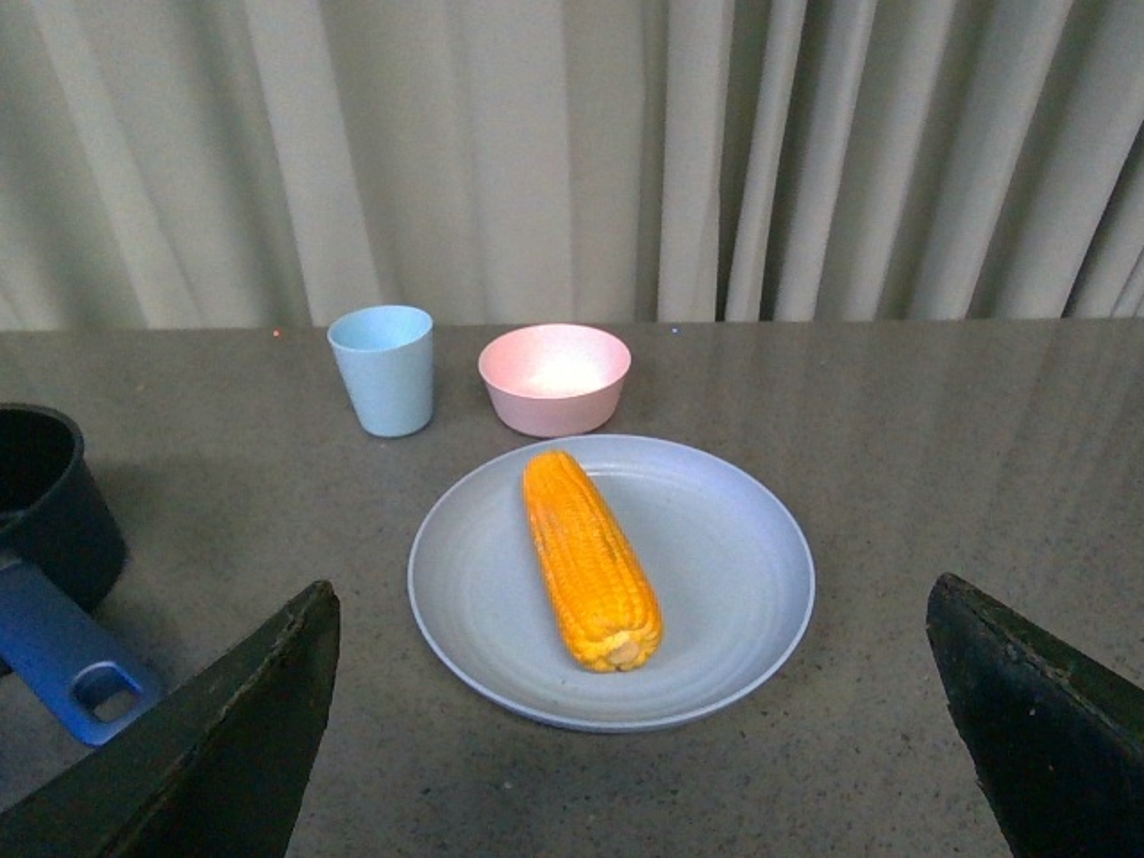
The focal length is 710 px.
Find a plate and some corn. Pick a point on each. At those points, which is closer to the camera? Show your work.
Plate: at (724, 555), depth ≈ 43.2 cm
Corn: at (601, 597), depth ≈ 35.1 cm
Depths: 35.1 < 43.2
Closer to the camera: corn
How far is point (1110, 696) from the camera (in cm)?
7.3
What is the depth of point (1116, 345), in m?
0.687
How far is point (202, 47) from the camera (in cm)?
59.7
